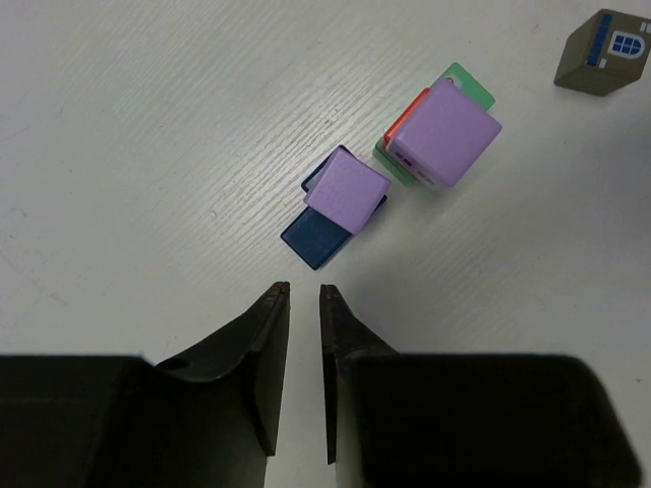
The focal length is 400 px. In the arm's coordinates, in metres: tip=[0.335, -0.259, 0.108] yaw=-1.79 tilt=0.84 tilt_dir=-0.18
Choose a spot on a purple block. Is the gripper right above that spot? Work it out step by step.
Purple block: at (442, 133)
Where the gripper would land: (316, 269)
Offset right in the image ≈ 0.051 m
Offset up in the image ≈ 0.060 m
Image right, in the arm's axes = (cos(yaw), sin(yaw)) = (cos(-1.79), sin(-1.79)) = (-0.217, -0.976)
Image up, in the arm's axes = (-sin(yaw), cos(yaw)) = (0.976, -0.217)
Move = offset right × image right + offset up × image up = 0.051 × (-0.217, -0.976) + 0.060 × (0.976, -0.217) = (0.047, -0.063) m
Goal = tip + move = (0.335, -0.259) + (0.047, -0.063) = (0.382, -0.322) m
Length of the move = √(0.047² + (-0.063)²) = 0.079 m
Lined up (within 0.02 m)? 0.079 ≥ 0.02, so no
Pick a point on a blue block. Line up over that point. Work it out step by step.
Blue block: at (313, 240)
Where the gripper would land: (316, 269)
Offset right in the image ≈ -0.002 m
Offset up in the image ≈ 0.017 m
Image right, in the arm's axes = (cos(yaw), sin(yaw)) = (cos(-1.79), sin(-1.79)) = (-0.217, -0.976)
Image up, in the arm's axes = (-sin(yaw), cos(yaw)) = (0.976, -0.217)
Move = offset right × image right + offset up × image up = -0.002 × (-0.217, -0.976) + 0.017 × (0.976, -0.217) = (0.017, -0.002) m
Goal = tip + move = (0.335, -0.259) + (0.017, -0.002) = (0.352, -0.261) m
Length of the move = √(0.017² + (-0.002)²) = 0.017 m
Lined up before moving (within 0.02 m)? 0.017 < 0.02, so yes
